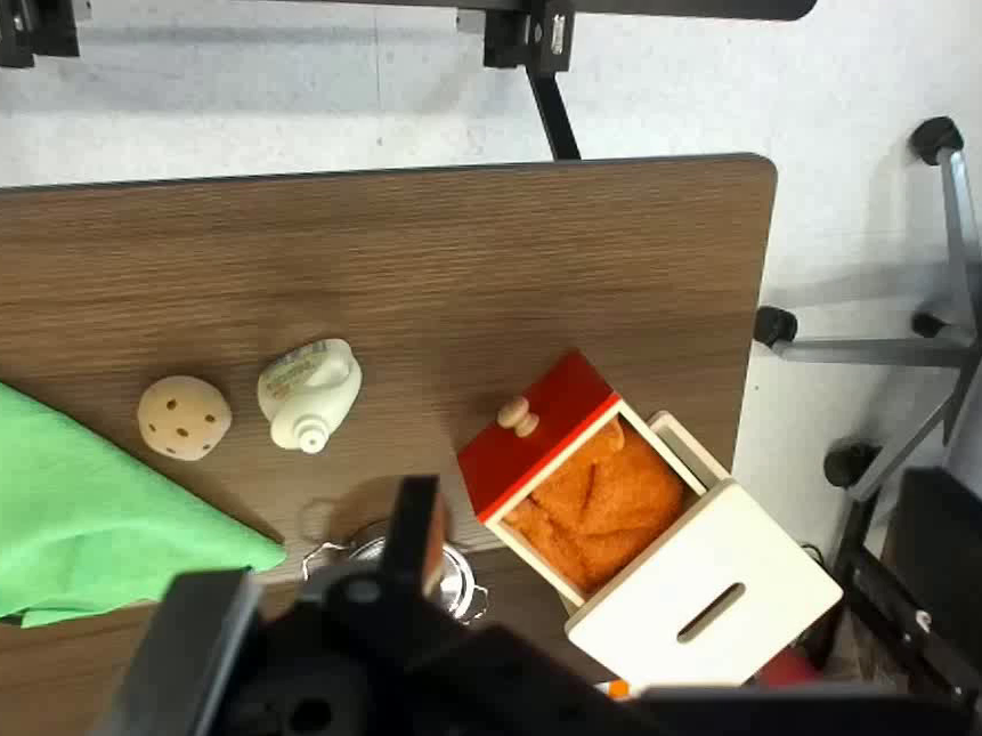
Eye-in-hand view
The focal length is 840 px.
Prompt: Before the grasp: does the spotted tan ball fit within a 90 millimeters grip aperture? Answer yes or no.
Response: Yes.

Prompt: The cream detergent bottle is how far from the camera (millimeters)?
Response: 477

Prompt: At what distance from the camera does the spotted tan ball appear (millimeters)?
Response: 487

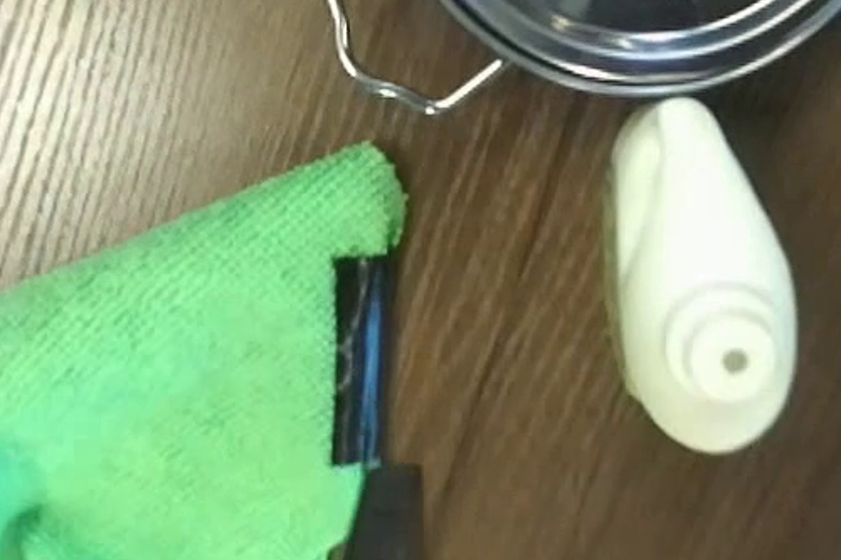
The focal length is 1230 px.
Prompt: Before the grasp: does the bottle fit within a 80 millimeters grip aperture? Answer yes or no.
Response: Yes.

Prompt: The bottle is how far from the camera (millimeters)?
Response: 221

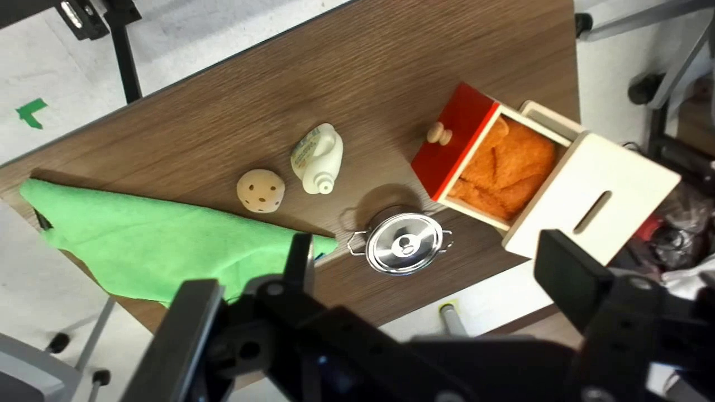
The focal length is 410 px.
Prompt: Before the grasp: does the tan holed ball fit within a 100 millimeters grip aperture? Answer yes or no.
Response: Yes.

Prompt: The green cloth is how far from the camera (millimeters)?
Response: 473

